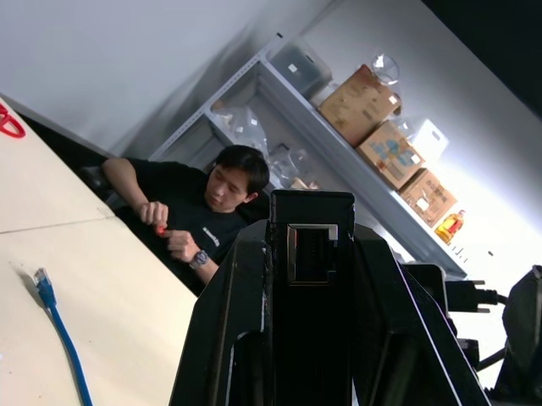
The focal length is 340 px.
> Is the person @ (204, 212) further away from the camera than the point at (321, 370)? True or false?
true
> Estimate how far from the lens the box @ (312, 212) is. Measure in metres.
0.089 m
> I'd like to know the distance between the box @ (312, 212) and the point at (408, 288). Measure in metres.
0.031 m
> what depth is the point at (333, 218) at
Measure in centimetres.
8.8 cm
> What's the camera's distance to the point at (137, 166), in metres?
1.020 m
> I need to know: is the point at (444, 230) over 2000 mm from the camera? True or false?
false
